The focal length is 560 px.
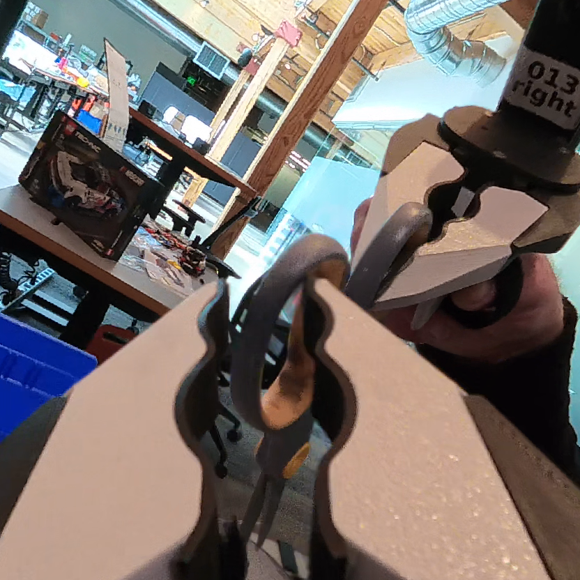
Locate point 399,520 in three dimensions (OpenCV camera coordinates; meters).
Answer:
(0.014, 0.030, 0.071)

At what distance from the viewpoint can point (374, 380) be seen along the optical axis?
97mm

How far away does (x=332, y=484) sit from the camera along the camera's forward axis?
0.248 ft

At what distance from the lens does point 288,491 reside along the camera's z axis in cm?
252.6

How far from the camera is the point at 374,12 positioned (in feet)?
12.778

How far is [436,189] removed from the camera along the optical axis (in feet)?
0.798

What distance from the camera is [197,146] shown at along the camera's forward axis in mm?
2755

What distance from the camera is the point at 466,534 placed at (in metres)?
0.069

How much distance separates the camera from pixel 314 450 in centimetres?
315.7

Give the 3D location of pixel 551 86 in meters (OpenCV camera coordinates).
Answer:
(0.121, -0.093, 0.278)

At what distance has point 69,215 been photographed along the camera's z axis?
165.7 cm
